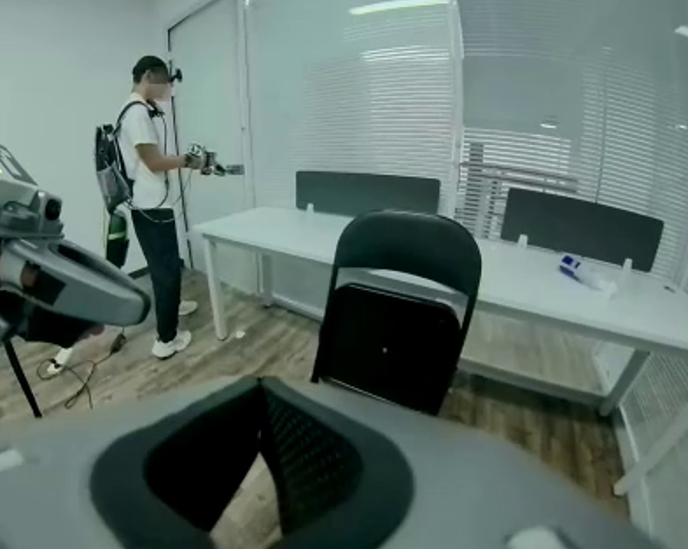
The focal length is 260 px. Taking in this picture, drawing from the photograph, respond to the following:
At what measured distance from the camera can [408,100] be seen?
1.141 metres

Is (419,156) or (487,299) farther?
(419,156)

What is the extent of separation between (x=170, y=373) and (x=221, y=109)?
1.805 meters

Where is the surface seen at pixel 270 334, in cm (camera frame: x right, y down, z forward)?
(-45.8, 39.8, 164.5)

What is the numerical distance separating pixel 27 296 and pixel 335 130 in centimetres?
148.2

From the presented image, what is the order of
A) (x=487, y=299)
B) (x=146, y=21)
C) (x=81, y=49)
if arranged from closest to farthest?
(x=487, y=299) < (x=81, y=49) < (x=146, y=21)

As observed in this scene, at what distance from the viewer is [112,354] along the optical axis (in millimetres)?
1179

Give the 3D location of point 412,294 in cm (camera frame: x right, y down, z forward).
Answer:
(20.9, 6.2, 83.4)

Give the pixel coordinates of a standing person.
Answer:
(153, 205)

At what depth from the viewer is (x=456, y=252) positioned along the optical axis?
75.8cm

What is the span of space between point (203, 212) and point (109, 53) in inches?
63.98

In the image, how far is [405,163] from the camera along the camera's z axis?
126.7 centimetres

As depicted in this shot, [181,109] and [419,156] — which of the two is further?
[181,109]

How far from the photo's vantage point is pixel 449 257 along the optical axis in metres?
0.768

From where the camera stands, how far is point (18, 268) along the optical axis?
8.1 centimetres

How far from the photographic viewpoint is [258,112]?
1442 millimetres

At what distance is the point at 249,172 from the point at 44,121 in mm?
1611

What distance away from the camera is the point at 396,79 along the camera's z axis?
1117 mm
